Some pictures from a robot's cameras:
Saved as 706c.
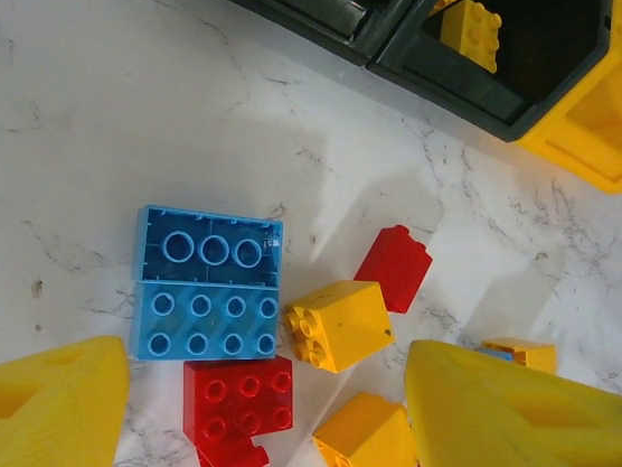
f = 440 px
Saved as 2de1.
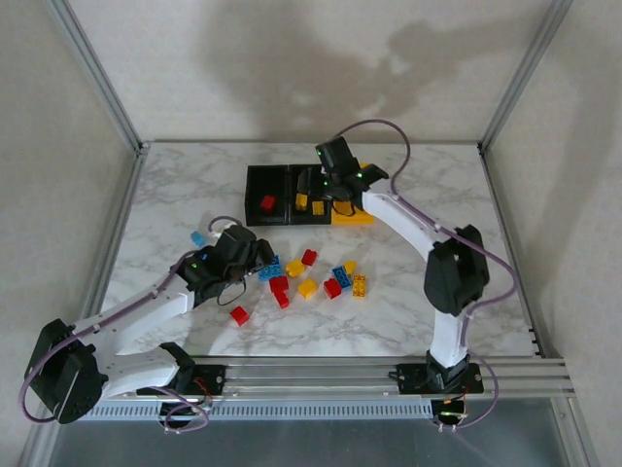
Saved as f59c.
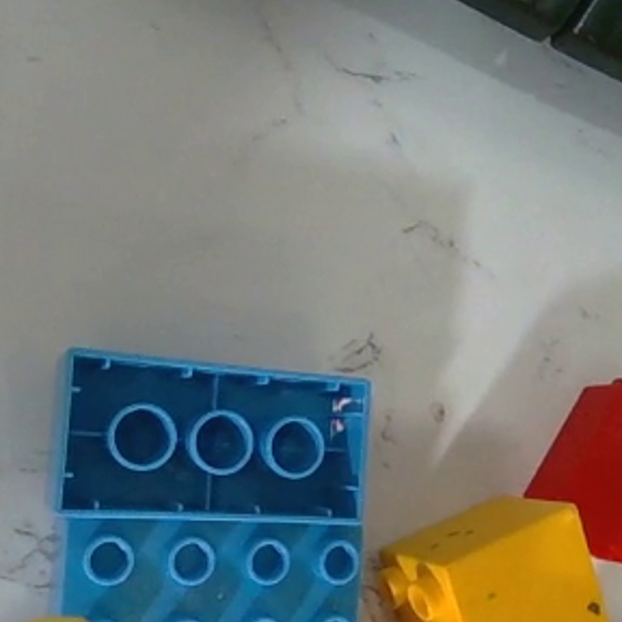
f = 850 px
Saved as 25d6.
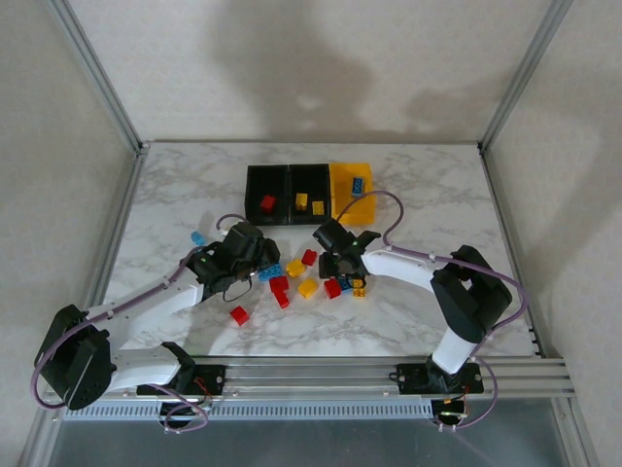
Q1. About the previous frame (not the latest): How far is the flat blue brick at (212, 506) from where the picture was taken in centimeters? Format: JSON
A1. {"value_cm": 17.4}

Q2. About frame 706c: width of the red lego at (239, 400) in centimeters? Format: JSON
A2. {"value_cm": 3.3}

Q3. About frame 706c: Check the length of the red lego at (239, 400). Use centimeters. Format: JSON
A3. {"value_cm": 4.9}

